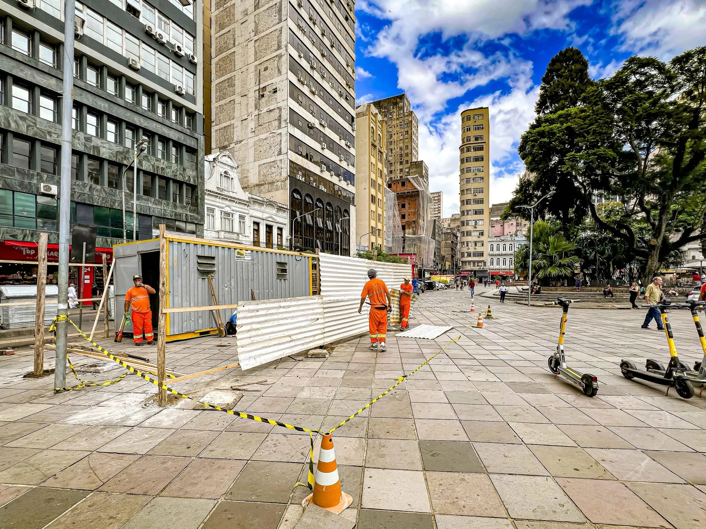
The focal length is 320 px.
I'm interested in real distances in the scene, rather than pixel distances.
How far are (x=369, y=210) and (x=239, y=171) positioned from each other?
22833mm

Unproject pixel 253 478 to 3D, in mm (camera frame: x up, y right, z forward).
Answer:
(-1815, -845, 2755)

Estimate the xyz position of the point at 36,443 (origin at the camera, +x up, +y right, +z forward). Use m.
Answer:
(-1.86, -3.28, 3.38)

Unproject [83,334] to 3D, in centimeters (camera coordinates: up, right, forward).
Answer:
(-140, -538, 649)

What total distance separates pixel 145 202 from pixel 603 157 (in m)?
33.5

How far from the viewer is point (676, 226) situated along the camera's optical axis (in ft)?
94.5

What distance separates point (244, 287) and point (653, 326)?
48.6 feet

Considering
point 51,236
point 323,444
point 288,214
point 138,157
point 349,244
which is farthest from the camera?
point 349,244

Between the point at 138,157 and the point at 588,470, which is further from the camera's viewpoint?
the point at 138,157

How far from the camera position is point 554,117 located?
25445 mm

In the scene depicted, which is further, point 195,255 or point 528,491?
point 195,255

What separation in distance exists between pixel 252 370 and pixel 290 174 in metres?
31.7

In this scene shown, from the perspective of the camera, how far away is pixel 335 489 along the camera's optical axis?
2349 millimetres

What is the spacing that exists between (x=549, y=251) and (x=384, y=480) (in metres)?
31.8

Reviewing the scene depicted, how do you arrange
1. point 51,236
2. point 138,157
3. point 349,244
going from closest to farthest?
point 51,236, point 138,157, point 349,244

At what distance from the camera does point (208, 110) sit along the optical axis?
131ft

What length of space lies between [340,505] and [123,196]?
80.2 feet

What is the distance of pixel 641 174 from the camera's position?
2333 cm

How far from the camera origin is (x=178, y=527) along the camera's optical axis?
2.21m

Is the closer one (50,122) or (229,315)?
(229,315)

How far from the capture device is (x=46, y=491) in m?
2.61

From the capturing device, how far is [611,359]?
6857 millimetres

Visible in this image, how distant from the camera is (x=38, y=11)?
19058 millimetres
